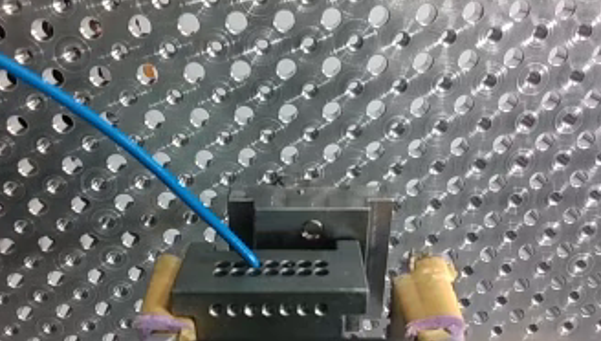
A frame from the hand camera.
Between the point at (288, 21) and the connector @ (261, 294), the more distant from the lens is the point at (288, 21).
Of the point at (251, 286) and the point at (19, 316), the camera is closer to the point at (251, 286).
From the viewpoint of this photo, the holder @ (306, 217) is 15.6 cm away.
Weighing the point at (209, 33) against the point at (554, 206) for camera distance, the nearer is the point at (209, 33).
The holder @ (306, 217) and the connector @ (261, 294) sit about 3.0 cm from each other.
